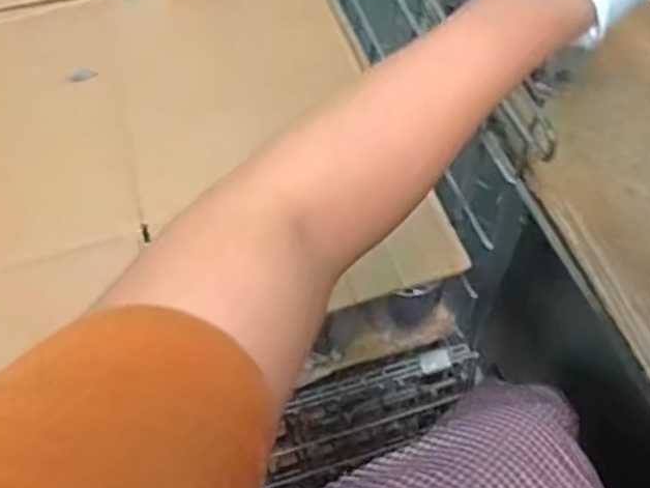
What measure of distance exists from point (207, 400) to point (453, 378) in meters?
0.676

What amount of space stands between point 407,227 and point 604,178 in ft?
0.635

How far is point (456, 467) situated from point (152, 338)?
432 millimetres

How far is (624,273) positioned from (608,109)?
0.495 feet

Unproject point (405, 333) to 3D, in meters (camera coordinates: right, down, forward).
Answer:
(0.086, 0.094, 0.762)

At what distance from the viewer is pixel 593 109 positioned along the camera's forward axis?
563mm

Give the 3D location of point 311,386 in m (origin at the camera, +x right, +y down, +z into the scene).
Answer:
(-0.015, 0.152, 0.767)

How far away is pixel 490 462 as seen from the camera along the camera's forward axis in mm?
605

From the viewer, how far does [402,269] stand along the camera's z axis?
0.667 meters

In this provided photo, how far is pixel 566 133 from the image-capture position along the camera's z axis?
1.807 feet

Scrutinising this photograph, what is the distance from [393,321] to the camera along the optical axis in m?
0.759

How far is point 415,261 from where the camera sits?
2.190ft

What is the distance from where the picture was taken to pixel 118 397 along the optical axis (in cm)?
20.0

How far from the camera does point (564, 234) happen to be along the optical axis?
20.03 inches

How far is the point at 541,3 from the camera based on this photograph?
38.3 centimetres

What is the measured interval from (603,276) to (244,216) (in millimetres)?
295

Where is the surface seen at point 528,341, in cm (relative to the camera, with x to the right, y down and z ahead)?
(28.2, 13.3, 98.9)
